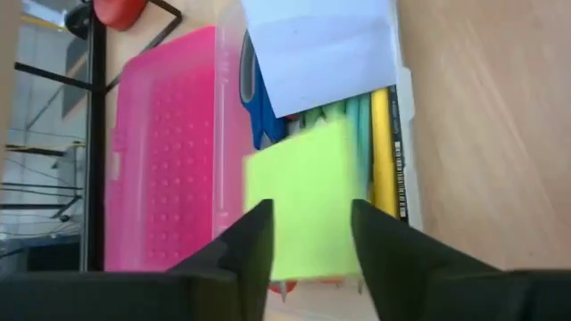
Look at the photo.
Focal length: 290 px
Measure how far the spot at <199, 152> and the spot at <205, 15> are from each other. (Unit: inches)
5.8 inches
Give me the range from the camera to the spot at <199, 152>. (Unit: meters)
0.261 meters
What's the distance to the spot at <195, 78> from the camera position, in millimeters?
273 millimeters
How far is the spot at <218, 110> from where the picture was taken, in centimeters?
21.0 centimeters
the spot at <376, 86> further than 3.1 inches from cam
yes
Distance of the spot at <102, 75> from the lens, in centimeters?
43.6 centimeters
